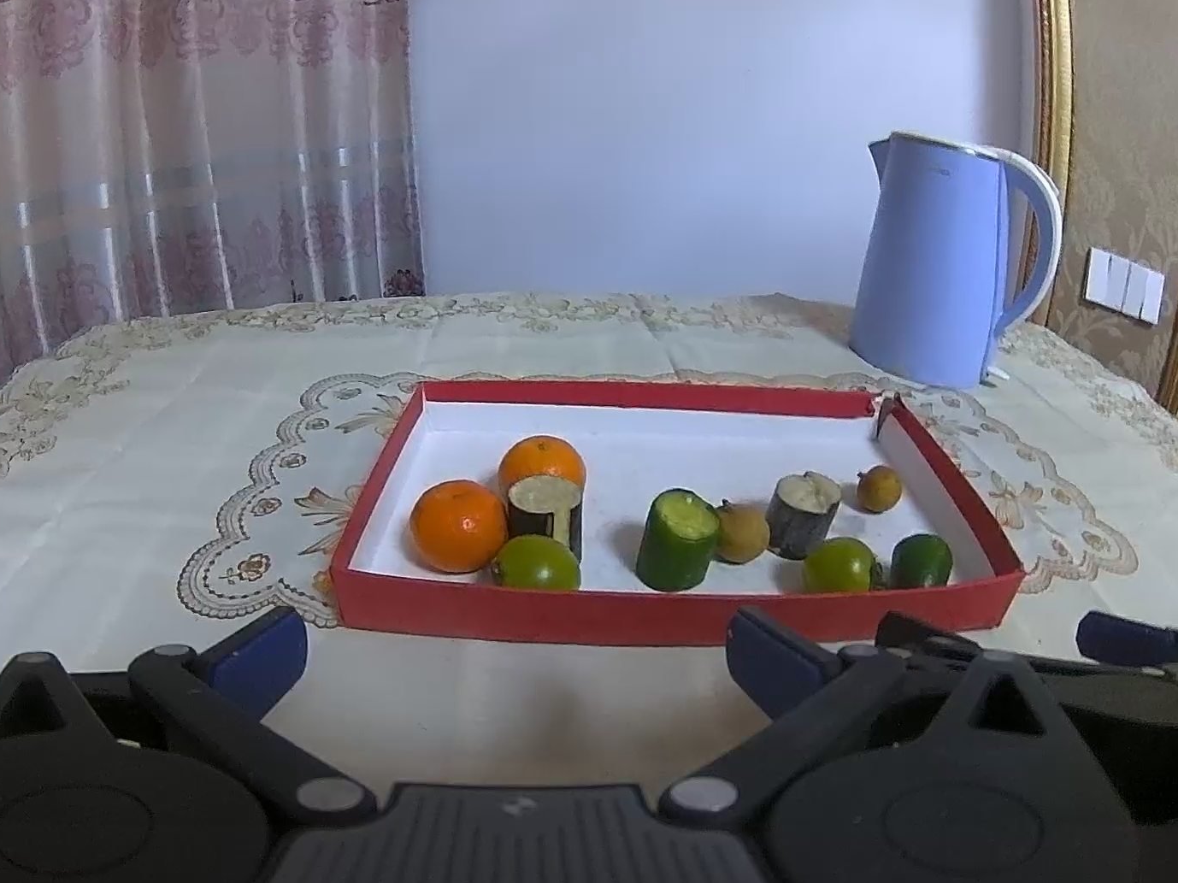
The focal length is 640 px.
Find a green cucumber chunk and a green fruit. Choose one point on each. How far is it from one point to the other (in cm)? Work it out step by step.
Green cucumber chunk: pixel (678, 540), depth ≈ 26.3 cm
Green fruit: pixel (921, 562), depth ≈ 24.6 cm
Difference across the image ≈ 11.7 cm
Depth difference = 26.3 - 24.6 = 1.7 cm
Straight-line distance = √(difference across the image² + depth difference²) = √(11.7² + 1.7²) = 11.8 cm
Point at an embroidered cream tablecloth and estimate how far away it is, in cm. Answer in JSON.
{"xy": [109, 446], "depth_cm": 40.0}
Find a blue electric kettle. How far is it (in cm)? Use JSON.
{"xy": [939, 267], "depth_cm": 45.9}
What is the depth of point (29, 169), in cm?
62.0
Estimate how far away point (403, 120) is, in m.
1.22
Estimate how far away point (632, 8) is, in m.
0.95
